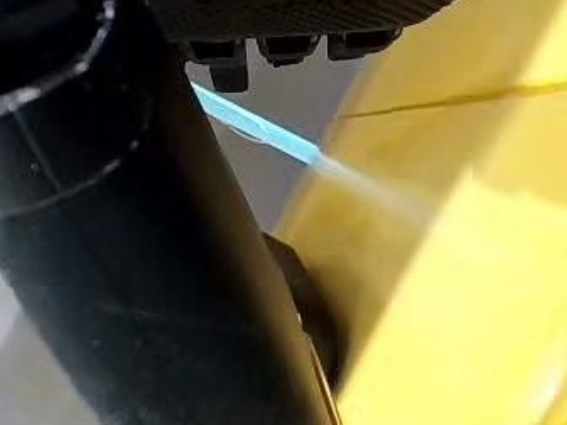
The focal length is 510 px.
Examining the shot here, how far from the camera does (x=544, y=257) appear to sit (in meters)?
0.160

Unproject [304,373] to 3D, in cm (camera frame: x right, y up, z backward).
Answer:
(0.3, -2.6, -8.7)

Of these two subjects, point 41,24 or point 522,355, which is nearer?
point 41,24

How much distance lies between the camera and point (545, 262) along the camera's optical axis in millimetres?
159

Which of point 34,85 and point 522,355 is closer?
point 34,85

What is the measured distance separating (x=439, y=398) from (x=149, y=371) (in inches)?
5.14

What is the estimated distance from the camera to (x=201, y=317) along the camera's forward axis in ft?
0.227

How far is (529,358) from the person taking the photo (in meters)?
0.149

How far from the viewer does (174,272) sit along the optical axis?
6.4cm

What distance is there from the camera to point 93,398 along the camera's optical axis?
75mm

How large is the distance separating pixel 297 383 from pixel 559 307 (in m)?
0.093

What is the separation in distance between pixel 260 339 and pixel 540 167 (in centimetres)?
14.0

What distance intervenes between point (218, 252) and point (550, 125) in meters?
0.159

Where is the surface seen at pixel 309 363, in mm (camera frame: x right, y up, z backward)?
(4, -25, -90)

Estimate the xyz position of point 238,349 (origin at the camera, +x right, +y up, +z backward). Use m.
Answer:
(-0.007, -0.020, -0.075)

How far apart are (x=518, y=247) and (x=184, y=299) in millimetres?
137

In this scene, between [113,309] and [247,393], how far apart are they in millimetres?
26

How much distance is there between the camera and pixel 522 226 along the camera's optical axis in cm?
17.6

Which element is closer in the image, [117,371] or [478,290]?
[117,371]

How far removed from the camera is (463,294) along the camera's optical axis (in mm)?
189

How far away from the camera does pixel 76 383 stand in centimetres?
7.3

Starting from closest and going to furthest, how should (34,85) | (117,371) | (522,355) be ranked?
1. (34,85)
2. (117,371)
3. (522,355)

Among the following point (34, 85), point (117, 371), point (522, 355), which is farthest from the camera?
point (522, 355)
